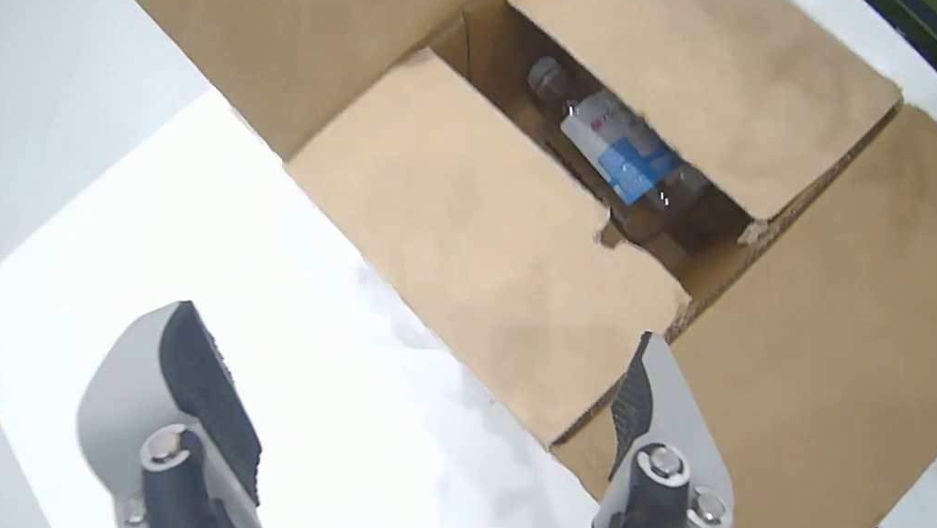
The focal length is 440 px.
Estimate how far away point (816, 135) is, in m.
0.242
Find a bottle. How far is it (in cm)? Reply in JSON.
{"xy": [649, 180], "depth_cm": 34.0}
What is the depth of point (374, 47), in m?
0.266
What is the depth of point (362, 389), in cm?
40.9
